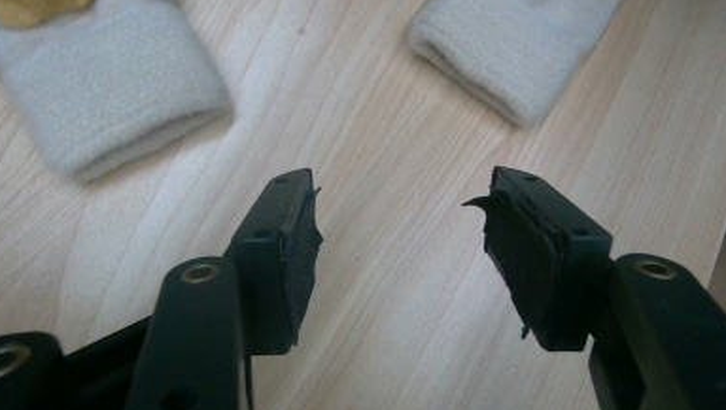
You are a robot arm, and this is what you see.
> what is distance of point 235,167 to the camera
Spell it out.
Eighteen centimetres.
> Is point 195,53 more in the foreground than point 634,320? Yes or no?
No.
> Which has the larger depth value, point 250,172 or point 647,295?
Point 250,172.
